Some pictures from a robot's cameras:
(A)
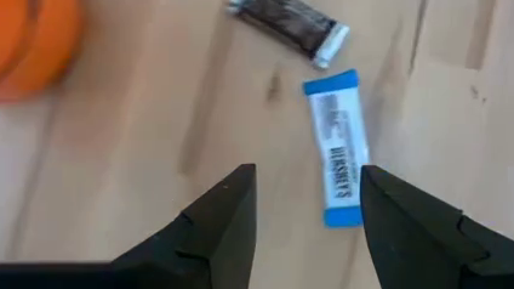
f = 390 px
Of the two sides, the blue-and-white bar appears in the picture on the right.
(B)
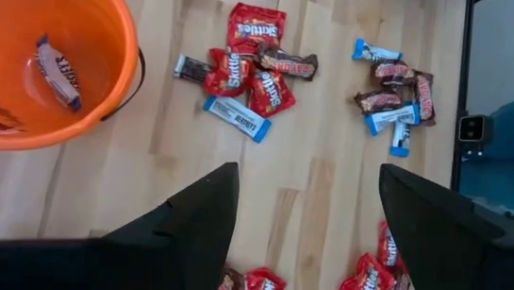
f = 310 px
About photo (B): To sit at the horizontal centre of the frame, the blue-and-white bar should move right.
